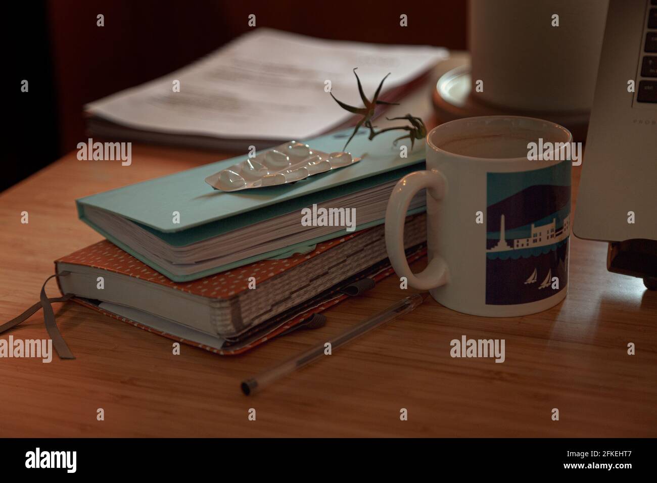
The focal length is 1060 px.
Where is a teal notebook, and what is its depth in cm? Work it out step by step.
Pixel: (247, 202)
Edges: (94, 229), (423, 160)
Span in pixels = sqrt((423 - 94)**2 + (229 - 160)**2) = 336 px
Actual span ~ 17.6 cm
Distance = focal length * actual span / span in pixels = 1060 * 17.6 / 336 = 55.5 cm
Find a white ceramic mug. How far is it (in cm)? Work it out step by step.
Pixel: (490, 216)
Edges: (480, 315), (500, 115)
Span in pixels = sqrt((500 - 480)**2 + (315 - 115)**2) = 201 px
Actual span ~ 10.0 cm
Distance = focal length * actual span / span in pixels = 1060 * 10.0 / 201 = 52.7 cm
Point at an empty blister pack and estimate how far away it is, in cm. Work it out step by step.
Pixel: (278, 167)
Edges: (205, 180), (359, 157)
Span in pixels = sqrt((359 - 205)**2 + (180 - 157)**2) = 156 px
Actual span ~ 8.5 cm
Distance = focal length * actual span / span in pixels = 1060 * 8.5 / 156 = 57.8 cm
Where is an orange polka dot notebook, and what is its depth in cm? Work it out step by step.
Pixel: (229, 293)
Edges: (63, 293), (420, 253)
Span in pixels = sqrt((420 - 63)**2 + (293 - 253)**2) = 359 px
Actual span ~ 18.4 cm
Distance = focal length * actual span / span in pixels = 1060 * 18.4 / 359 = 54.3 cm
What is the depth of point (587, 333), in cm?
53.0
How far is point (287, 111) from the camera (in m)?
0.83
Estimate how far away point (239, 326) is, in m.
0.52
